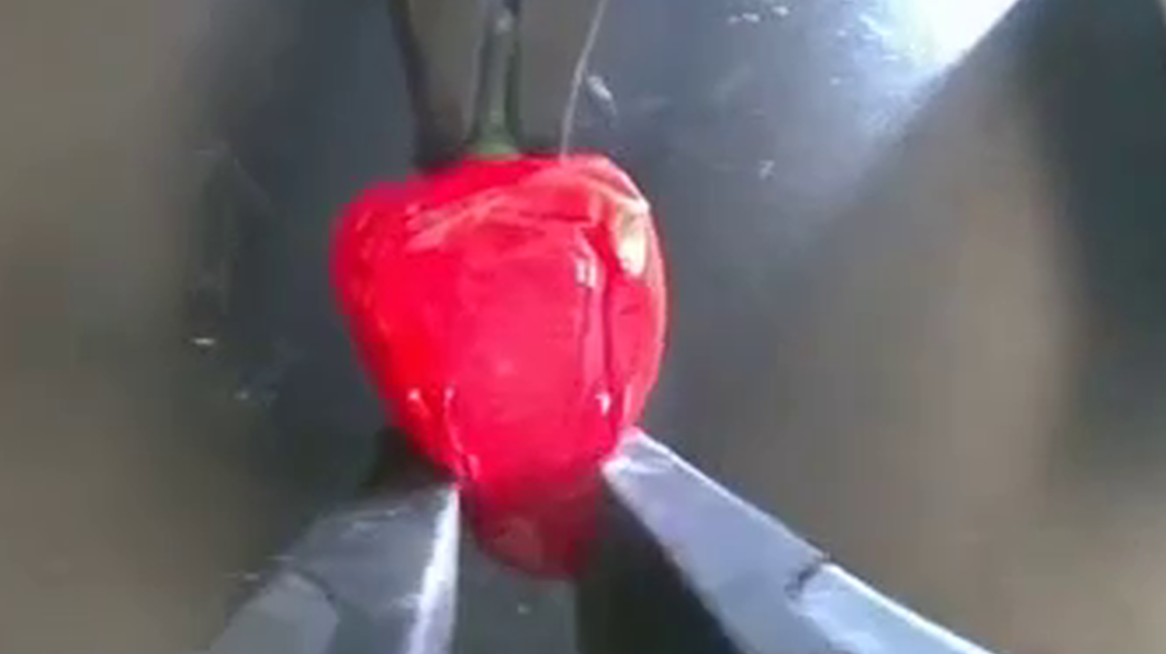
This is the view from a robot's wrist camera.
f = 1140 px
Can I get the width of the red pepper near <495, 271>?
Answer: Approx. 2.5 cm.
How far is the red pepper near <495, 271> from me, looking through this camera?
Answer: Approx. 9.6 cm.
